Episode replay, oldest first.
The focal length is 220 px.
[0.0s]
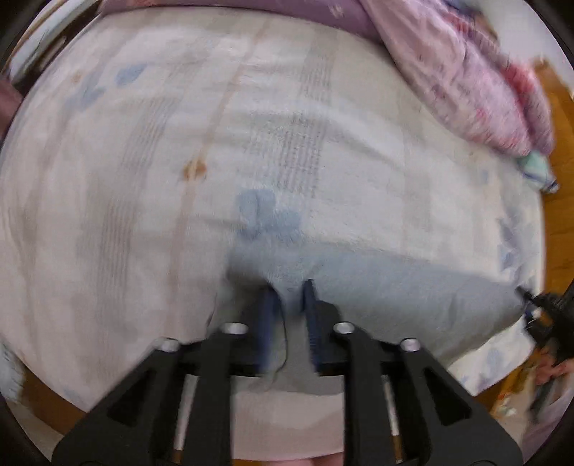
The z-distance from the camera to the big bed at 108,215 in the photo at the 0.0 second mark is 21.7 cm.
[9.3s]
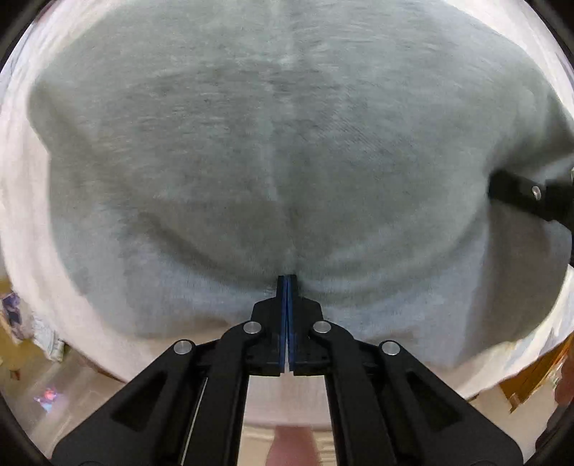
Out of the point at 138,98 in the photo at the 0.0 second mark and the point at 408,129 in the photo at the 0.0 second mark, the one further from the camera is the point at 408,129 in the photo at the 0.0 second mark.
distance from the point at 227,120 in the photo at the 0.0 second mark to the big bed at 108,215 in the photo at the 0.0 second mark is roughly 20.5 cm
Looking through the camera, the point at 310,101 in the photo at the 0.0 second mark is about 29.6 cm away.
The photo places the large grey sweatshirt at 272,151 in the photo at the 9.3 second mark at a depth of 8.4 cm.
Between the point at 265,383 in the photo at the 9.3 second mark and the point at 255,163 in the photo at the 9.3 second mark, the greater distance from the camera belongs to the point at 265,383 in the photo at the 9.3 second mark.
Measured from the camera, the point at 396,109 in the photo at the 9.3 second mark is 7.7 cm away.
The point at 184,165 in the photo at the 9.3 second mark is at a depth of 8.4 cm.
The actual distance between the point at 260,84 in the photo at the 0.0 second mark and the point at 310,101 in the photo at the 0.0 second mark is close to 8.1 cm.
